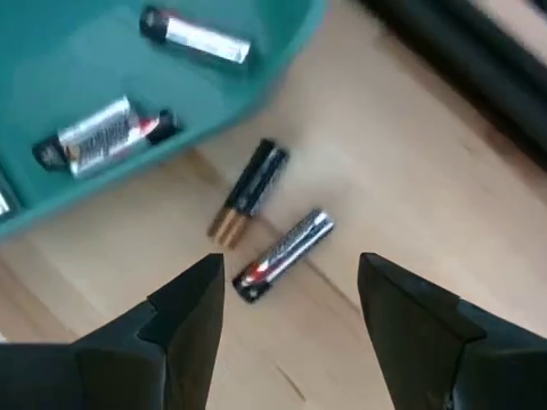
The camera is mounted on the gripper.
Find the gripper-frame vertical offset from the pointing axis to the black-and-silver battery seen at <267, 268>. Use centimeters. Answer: 2.1 cm down
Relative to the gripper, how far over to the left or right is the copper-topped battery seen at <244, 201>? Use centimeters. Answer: 1.5 cm left
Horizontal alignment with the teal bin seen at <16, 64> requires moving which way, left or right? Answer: left
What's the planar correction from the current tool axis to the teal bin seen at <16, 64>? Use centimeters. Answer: 12.3 cm left; 5.8 cm up
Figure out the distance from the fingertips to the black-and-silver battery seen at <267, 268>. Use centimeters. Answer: roughly 4.2 cm
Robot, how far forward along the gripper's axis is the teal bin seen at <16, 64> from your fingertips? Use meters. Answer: roughly 0.088 m
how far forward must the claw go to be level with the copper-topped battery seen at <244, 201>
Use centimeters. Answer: roughly 4.7 cm
